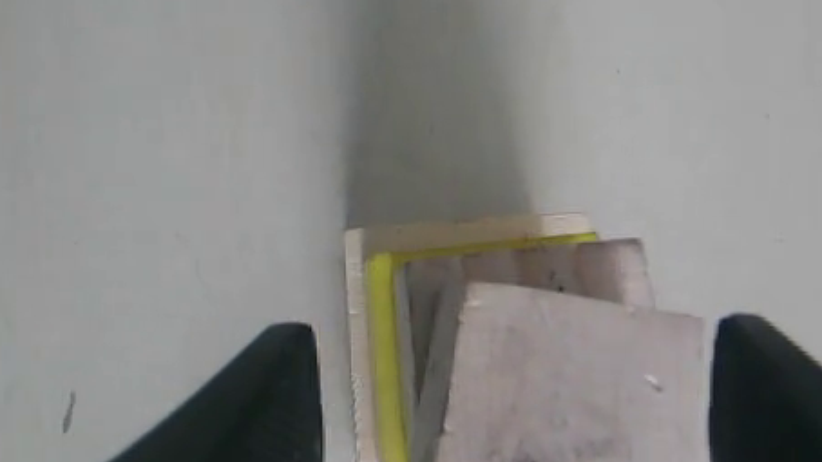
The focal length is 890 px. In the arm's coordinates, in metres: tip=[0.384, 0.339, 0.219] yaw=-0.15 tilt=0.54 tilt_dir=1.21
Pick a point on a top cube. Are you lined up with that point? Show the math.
Top cube: pixel (554, 435)
Where the gripper would land: (500, 378)
Gap right in the picture ≈ 0.008 m
Gap up in the picture ≈ -0.008 m
Picture right, in the arm's axes = (cos(yaw), sin(yaw)) = (cos(-0.15), sin(-0.15)) = (0.989, -0.149)
Picture up, in the arm's axes = (-sin(yaw), cos(yaw)) = (0.149, 0.989)
Move = gap right × picture right + gap up × picture up = 0.008 × (0.989, -0.149) + (-0.008) × (0.149, 0.989) = (0.007, -0.009) m
New position = tip + move = (0.384, 0.339) + (0.007, -0.009) = (0.391, 0.330) m
Distance to move = √(0.007² + (-0.009)²) = 0.011 m
Lined up (within 0.02 m)? 0.011 < 0.02, so yes
